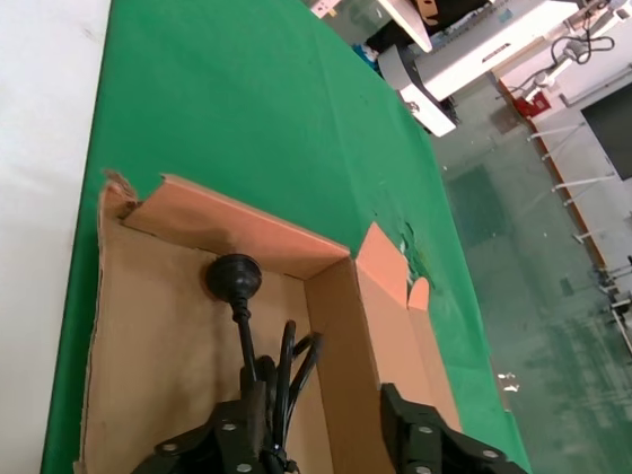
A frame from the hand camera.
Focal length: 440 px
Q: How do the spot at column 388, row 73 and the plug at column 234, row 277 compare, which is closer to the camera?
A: the plug at column 234, row 277
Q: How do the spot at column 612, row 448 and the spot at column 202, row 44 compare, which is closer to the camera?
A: the spot at column 202, row 44
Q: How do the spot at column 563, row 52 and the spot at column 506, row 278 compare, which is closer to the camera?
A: the spot at column 563, row 52
